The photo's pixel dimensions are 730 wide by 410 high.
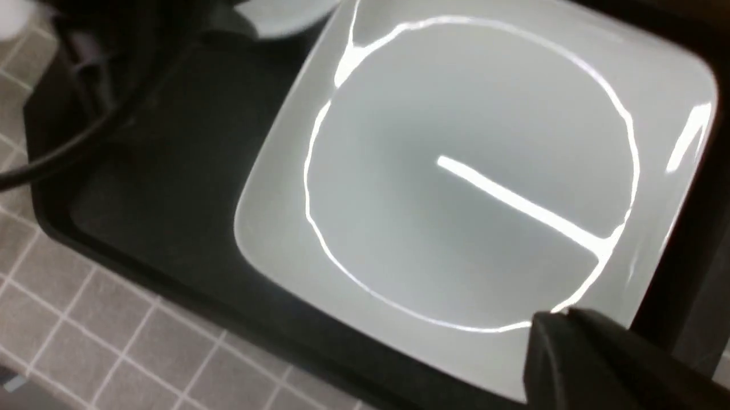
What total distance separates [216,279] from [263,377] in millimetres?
69

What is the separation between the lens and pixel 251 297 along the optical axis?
1.084 feet

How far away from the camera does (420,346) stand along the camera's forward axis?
315 millimetres

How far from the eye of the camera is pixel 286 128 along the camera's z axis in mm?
334

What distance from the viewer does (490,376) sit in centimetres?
30.8

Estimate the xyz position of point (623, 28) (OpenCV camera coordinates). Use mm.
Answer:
(152, -115, 319)

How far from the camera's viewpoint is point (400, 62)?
1.108 ft

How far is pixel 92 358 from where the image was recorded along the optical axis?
13.12 inches

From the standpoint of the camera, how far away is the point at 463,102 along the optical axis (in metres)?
0.332

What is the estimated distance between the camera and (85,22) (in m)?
0.192

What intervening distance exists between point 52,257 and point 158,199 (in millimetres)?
80

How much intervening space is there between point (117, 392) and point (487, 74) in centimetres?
31.1

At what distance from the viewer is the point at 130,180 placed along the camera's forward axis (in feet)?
1.130

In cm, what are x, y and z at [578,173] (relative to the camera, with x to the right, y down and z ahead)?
(12.6, -2.6, 32.2)

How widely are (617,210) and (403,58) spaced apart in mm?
165

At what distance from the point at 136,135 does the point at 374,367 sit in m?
0.219

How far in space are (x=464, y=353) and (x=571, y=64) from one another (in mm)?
193

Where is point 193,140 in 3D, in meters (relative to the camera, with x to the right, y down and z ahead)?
(-0.121, -0.049, 0.345)
